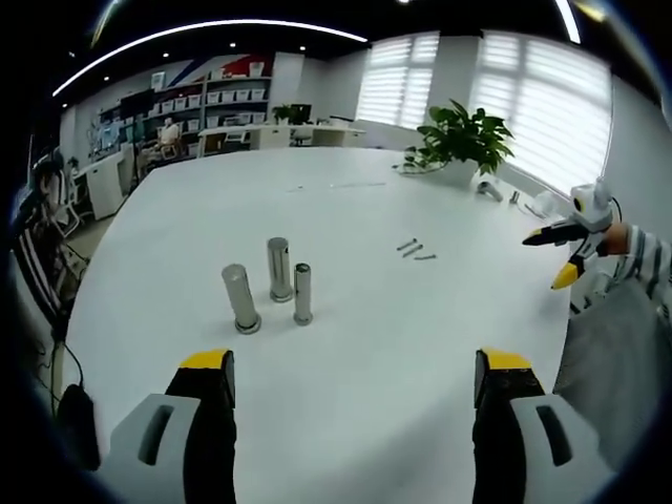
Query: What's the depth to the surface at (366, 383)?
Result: approx. 15.9 centimetres
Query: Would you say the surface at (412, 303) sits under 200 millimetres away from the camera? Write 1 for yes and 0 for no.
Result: 0
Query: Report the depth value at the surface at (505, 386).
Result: approx. 6.1 centimetres
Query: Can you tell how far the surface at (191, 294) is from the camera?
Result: approx. 19.7 centimetres
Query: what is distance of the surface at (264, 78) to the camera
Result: approx. 330.0 centimetres
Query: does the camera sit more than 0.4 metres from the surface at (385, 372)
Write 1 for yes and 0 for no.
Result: 0
